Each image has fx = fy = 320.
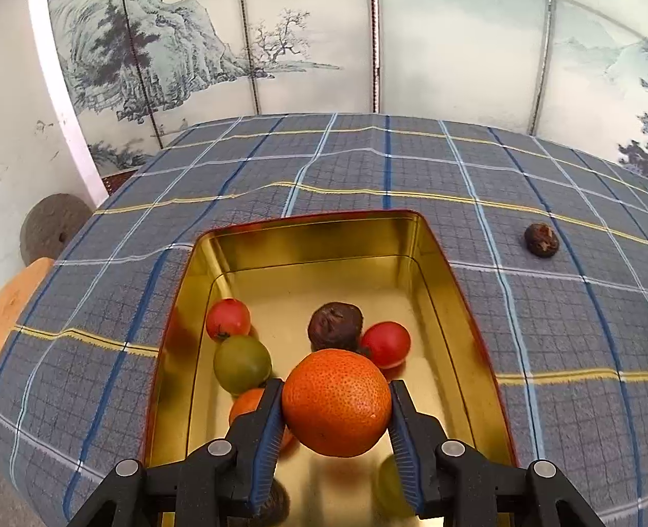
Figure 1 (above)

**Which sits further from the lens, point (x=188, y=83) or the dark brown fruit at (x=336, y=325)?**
point (x=188, y=83)

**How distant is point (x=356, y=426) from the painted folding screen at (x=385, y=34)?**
~36.4 inches

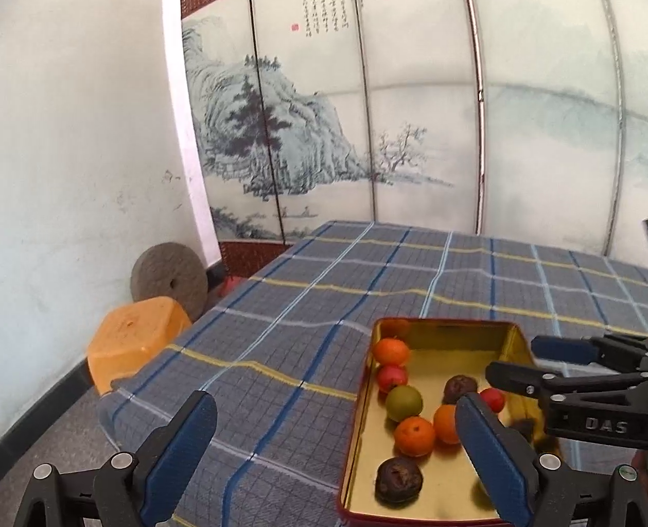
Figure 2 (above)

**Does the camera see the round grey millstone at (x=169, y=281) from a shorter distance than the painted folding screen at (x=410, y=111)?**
nope

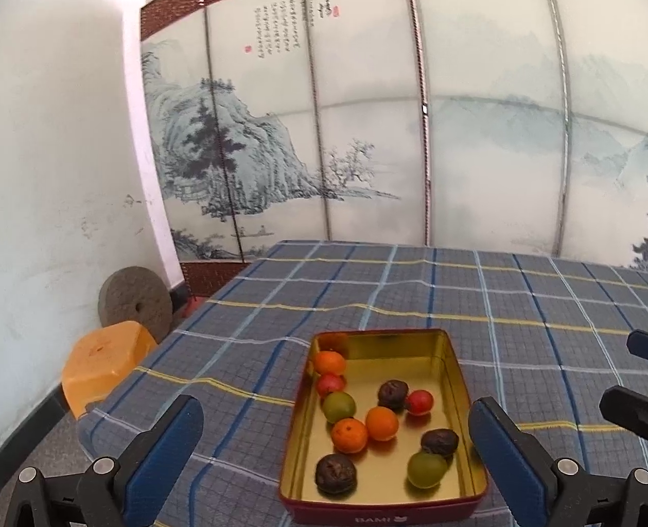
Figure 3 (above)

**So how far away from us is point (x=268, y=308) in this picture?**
~22.4 inches

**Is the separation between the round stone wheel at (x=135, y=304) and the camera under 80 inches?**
yep

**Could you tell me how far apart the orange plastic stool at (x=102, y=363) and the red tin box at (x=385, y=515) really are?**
~33.1 inches

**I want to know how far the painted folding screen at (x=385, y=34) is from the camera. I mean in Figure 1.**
~27.1 inches

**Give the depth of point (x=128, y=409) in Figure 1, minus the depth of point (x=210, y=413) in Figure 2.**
3.3 inches

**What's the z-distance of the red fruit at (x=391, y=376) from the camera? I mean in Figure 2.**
~11.7 inches

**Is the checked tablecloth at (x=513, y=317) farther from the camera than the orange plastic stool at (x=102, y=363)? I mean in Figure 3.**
nope

